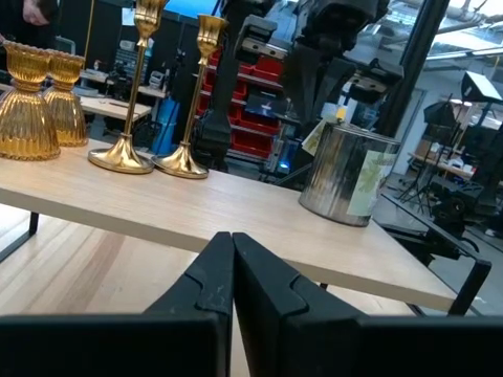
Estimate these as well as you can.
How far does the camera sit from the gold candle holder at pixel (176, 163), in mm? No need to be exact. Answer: 367 mm.
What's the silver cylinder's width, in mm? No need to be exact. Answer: 70 mm.
